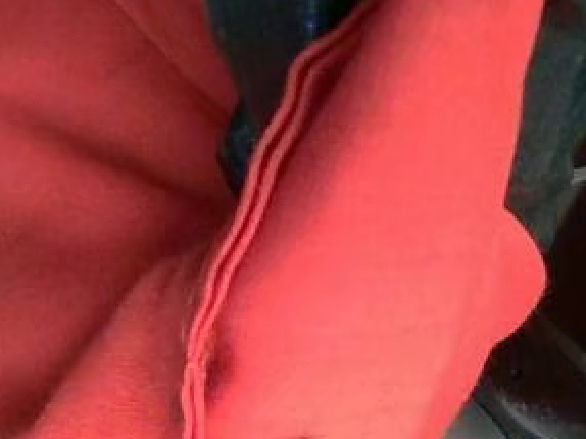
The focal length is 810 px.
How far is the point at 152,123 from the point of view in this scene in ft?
0.321

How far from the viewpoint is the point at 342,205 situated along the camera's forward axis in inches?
2.25

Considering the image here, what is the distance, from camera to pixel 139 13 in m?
0.107

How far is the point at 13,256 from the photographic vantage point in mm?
105

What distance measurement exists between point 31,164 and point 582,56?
0.072 metres

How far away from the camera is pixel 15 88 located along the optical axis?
0.120 meters

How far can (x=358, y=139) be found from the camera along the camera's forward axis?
0.184ft

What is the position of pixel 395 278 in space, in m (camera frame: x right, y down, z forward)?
(0.008, 0.004, 0.060)

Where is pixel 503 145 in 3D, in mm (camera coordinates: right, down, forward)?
(16, -5, 60)

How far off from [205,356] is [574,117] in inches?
1.49

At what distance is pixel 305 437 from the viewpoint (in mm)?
69

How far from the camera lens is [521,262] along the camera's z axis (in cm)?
7.3

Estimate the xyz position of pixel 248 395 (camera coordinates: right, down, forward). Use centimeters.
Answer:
(-0.4, 1.5, 6.6)

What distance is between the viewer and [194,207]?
0.090 m

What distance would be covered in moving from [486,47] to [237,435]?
38 mm

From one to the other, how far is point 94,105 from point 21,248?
2.0 centimetres
